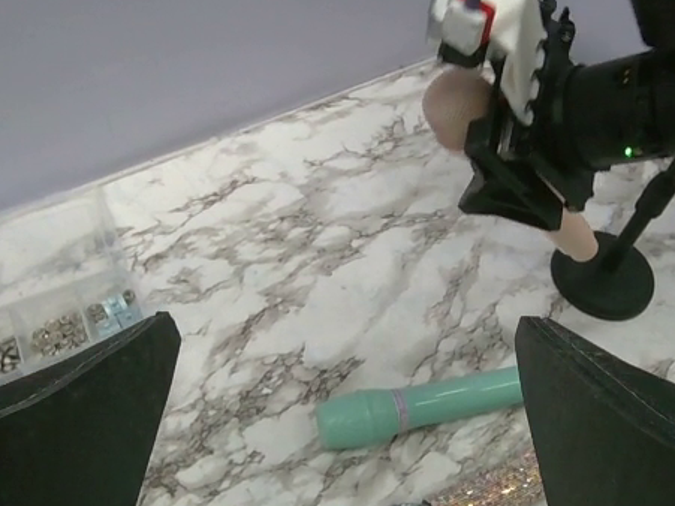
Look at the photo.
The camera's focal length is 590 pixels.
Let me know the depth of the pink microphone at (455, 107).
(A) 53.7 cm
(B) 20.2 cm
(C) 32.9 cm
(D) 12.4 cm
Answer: C
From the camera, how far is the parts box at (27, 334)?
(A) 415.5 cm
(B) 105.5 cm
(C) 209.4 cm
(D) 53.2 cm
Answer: D
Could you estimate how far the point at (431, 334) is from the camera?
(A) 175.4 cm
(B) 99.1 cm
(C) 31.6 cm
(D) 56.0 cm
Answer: D
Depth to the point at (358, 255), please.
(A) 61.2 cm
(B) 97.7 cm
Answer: A
